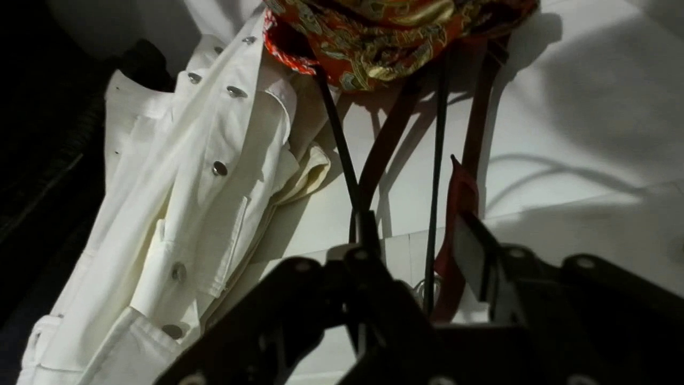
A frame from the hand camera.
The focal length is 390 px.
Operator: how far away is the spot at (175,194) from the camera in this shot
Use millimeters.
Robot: 341
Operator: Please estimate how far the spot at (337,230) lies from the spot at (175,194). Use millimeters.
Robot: 191
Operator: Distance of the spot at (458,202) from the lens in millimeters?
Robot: 348
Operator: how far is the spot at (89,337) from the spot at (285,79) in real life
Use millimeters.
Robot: 347
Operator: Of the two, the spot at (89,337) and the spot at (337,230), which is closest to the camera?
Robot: spot at (89,337)
